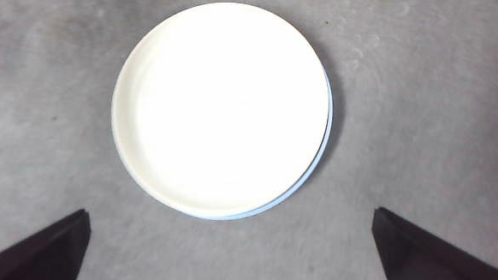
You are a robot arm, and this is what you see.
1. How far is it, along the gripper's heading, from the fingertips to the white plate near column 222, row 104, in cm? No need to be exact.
27
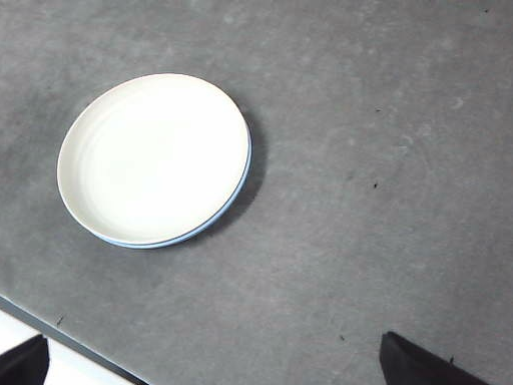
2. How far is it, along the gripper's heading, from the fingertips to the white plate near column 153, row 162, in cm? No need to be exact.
38
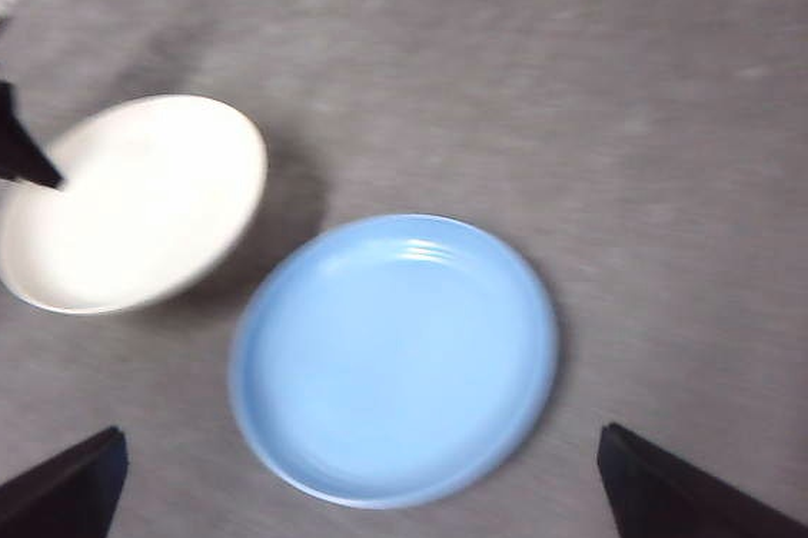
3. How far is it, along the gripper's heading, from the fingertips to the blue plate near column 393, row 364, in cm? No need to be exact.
27
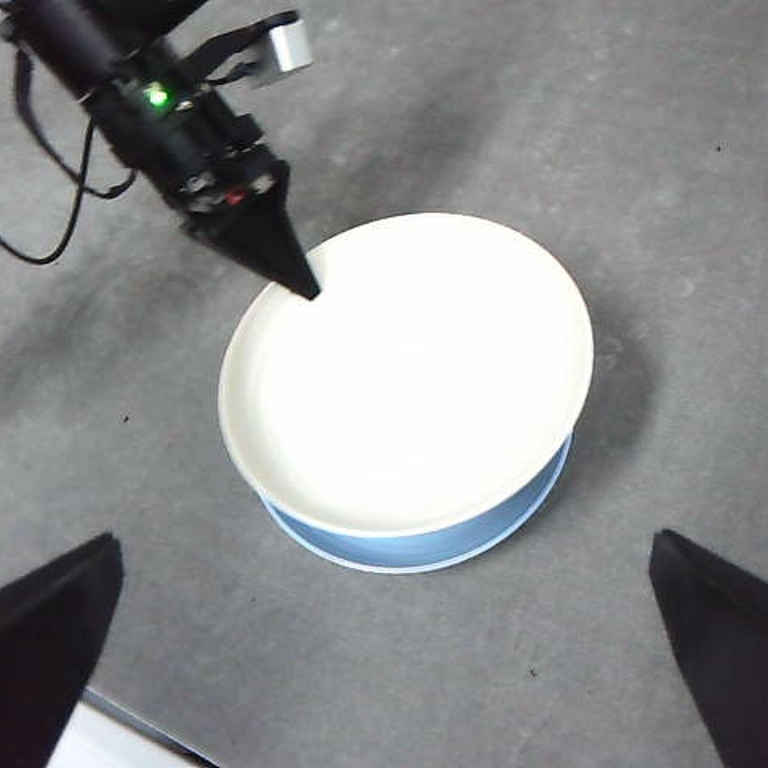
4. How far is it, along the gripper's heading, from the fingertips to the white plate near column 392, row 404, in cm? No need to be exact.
26
